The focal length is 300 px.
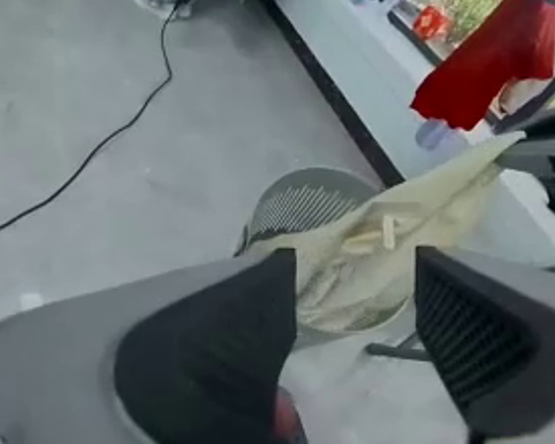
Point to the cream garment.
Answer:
(382,239)

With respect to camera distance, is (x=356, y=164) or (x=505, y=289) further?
(x=356, y=164)

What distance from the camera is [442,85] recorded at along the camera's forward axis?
53.4cm

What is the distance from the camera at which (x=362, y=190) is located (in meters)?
0.684

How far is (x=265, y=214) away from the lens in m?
0.677

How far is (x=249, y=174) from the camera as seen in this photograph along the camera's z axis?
3.164 feet

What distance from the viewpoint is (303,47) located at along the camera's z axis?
1347 mm

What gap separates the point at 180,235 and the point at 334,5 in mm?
1133

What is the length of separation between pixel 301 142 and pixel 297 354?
701 millimetres

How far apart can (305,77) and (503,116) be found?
0.914 m

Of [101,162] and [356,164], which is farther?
[356,164]

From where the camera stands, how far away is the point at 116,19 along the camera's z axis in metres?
1.031

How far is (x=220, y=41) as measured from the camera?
1.226m

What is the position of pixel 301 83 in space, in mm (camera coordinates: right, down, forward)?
(92, -622, 1308)

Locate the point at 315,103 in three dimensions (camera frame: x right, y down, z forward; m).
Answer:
(0.155, -0.508, 1.270)

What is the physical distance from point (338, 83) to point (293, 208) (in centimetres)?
77.4

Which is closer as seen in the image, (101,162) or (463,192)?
(463,192)

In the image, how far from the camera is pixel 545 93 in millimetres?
732
